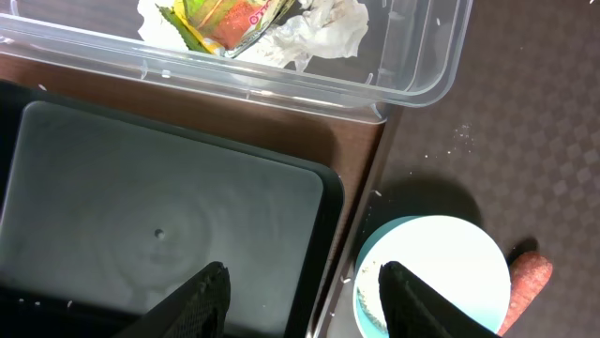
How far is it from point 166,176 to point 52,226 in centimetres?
10.2

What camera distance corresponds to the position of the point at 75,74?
0.24m

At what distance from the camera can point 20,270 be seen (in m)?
0.25

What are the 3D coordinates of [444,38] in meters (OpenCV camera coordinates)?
(0.074, -0.069, 0.158)

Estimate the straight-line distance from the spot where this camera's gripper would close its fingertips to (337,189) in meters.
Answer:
0.14

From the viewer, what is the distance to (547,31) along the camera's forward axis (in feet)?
0.86

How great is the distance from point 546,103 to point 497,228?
0.388ft

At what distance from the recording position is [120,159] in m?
0.25

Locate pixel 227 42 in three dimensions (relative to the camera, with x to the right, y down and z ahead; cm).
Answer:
(-4.7, -7.9, 19.0)

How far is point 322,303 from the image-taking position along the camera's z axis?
269 millimetres

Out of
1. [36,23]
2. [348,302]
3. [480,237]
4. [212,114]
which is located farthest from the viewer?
[348,302]

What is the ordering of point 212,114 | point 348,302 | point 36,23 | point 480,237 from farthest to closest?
point 348,302 → point 212,114 → point 480,237 → point 36,23

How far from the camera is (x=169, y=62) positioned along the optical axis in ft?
0.52

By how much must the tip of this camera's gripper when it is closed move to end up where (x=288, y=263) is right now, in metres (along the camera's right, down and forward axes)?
(-0.011, 0.047, 0.168)

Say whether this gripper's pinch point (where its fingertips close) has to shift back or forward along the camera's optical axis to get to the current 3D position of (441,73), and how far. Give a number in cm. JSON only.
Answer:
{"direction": "forward", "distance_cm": 5.9}

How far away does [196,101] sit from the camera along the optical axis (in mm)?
248

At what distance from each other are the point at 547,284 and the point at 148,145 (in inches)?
14.87

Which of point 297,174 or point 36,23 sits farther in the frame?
point 297,174

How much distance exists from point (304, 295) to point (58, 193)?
0.22 metres

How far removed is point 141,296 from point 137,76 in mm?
183

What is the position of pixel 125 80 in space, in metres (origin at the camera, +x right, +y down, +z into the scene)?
(-0.142, -0.071, 0.242)

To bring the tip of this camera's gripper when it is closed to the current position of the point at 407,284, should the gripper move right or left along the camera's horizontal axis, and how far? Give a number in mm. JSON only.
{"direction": "right", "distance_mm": 27}

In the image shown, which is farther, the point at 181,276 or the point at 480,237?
the point at 181,276

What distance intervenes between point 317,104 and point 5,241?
0.28m

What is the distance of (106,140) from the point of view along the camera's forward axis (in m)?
0.24

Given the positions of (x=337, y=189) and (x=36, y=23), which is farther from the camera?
(x=337, y=189)

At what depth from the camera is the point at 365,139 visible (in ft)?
0.85
